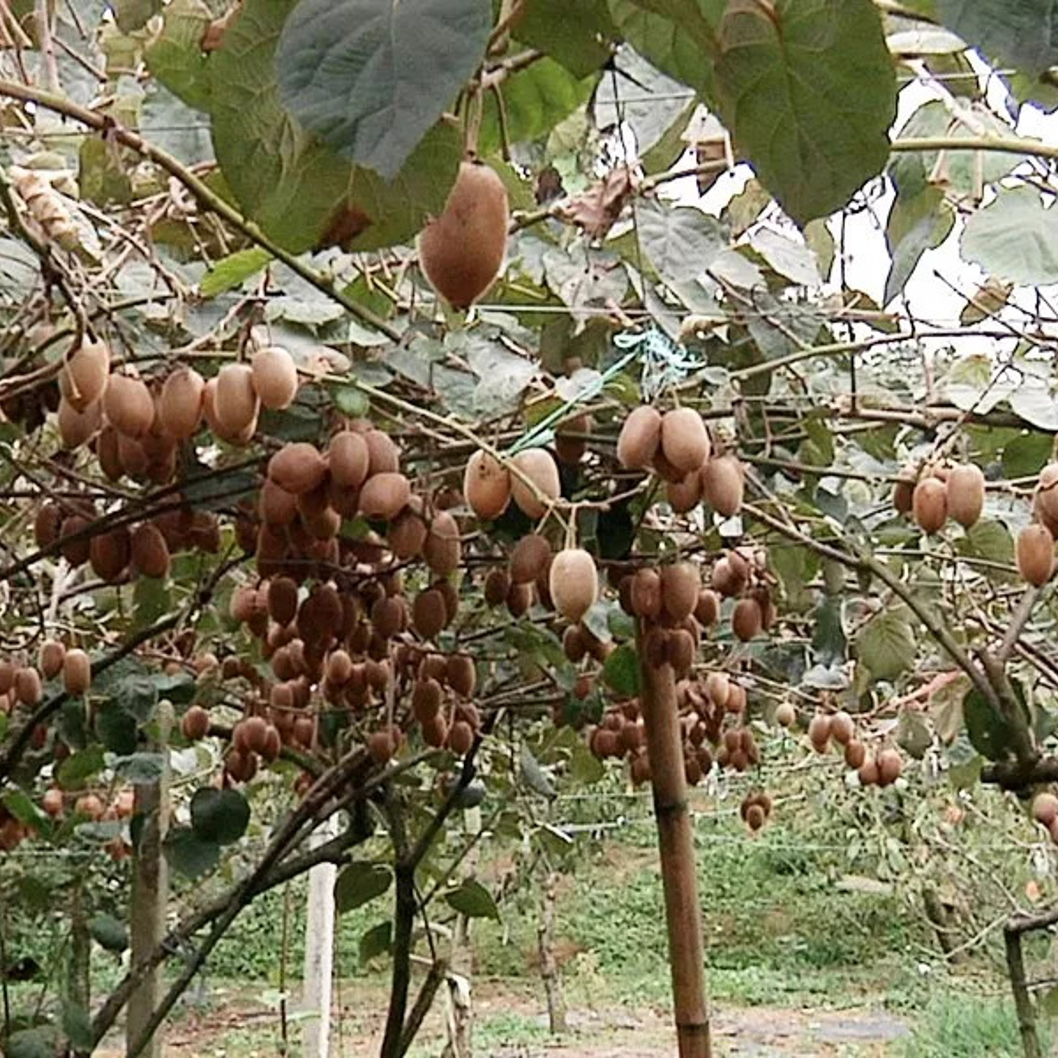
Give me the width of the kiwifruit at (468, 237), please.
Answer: ~0.05 m
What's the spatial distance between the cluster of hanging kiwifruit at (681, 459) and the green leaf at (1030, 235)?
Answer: ~0.39 m
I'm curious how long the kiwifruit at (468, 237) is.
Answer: ~0.08 m
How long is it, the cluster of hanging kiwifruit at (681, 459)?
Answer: ~0.12 m
